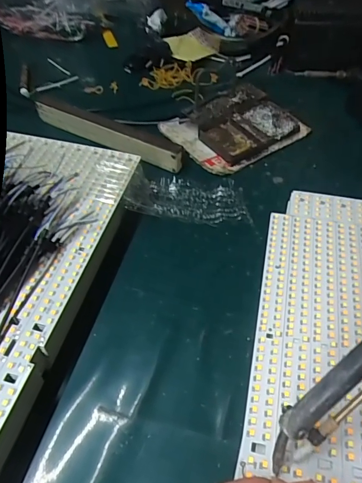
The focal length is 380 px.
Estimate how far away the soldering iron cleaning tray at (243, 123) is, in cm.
46.2
